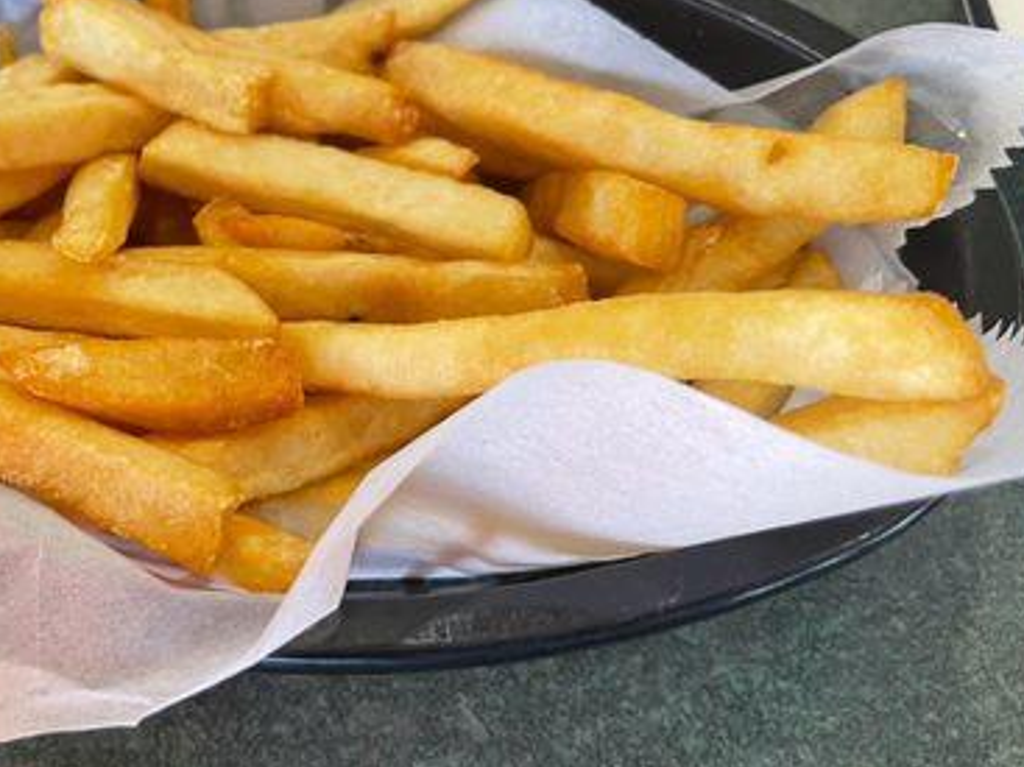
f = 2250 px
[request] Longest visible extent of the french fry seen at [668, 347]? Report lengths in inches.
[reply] 4
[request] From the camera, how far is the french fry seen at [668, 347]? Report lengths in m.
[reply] 0.30
